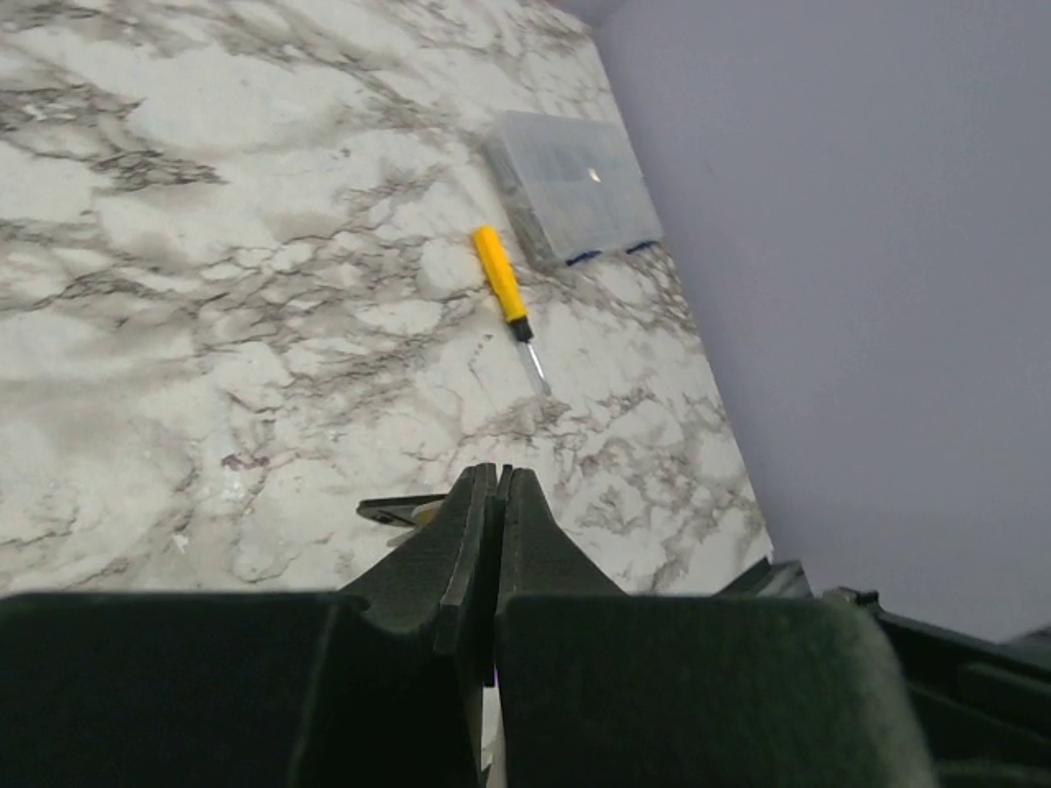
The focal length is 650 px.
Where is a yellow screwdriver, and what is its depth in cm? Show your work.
Pixel: (501, 279)
Edge pixels: (481, 228), (551, 393)
Size in pixels = sqrt((551 - 481)**2 + (393 - 228)**2) = 179 px
Real size ~ 14.6 cm
Distance from the camera = focal length * real size / size in pixels = 650 * 14.6 / 179 = 53.0 cm
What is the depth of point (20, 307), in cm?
28.3
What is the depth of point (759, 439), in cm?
78.0
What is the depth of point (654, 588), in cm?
56.0
